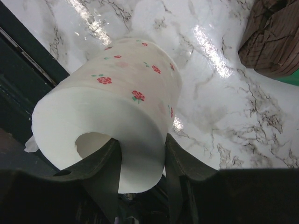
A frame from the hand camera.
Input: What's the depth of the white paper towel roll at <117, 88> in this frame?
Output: Maybe 109 millimeters.
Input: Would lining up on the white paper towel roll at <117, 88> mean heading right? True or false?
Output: False
